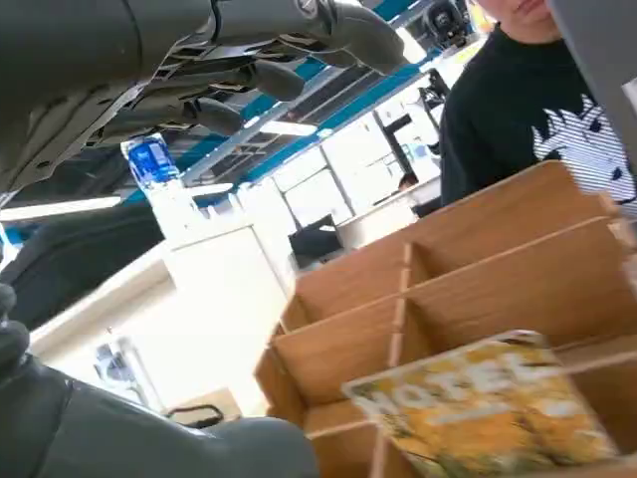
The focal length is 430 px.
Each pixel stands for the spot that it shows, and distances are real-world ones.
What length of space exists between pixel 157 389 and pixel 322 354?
670 mm

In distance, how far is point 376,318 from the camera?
9.27 inches

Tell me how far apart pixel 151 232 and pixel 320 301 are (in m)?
0.454

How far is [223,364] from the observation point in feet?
1.779

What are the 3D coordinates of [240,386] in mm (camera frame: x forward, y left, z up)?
(550, 102, -192)

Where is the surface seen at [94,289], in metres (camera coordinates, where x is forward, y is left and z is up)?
(0.614, 0.329, -0.074)

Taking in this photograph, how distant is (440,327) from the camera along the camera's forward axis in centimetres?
21.7

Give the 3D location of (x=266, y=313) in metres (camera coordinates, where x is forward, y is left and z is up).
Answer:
(0.635, 0.078, -0.110)

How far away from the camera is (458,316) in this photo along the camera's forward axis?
0.213 meters

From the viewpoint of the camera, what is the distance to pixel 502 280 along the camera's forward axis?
0.660 ft

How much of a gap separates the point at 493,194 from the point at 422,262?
0.056 m

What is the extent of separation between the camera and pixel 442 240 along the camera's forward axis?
10.07 inches

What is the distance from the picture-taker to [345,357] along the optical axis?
0.252m

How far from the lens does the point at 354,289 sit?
28.5 cm

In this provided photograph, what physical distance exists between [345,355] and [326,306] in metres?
0.051

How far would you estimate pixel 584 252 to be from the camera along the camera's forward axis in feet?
0.611
